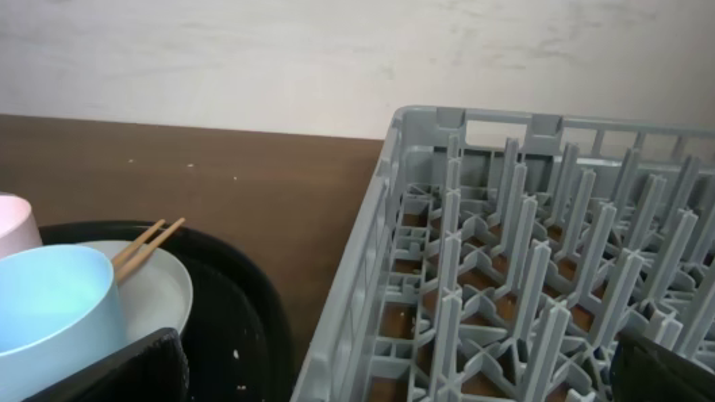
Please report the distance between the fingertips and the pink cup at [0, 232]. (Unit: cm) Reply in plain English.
29.7 cm in a straight line.
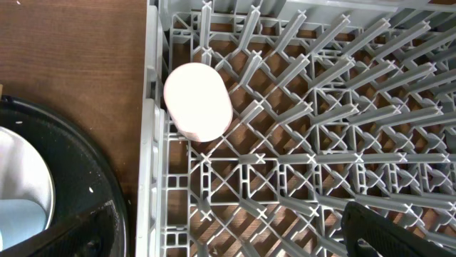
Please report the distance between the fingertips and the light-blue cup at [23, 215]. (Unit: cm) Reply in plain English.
26.2 cm in a straight line.
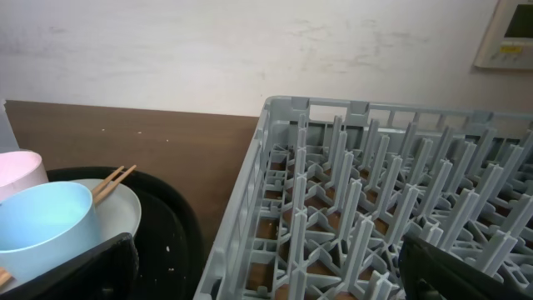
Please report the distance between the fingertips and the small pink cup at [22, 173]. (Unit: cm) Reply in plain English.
30.5 cm in a straight line.
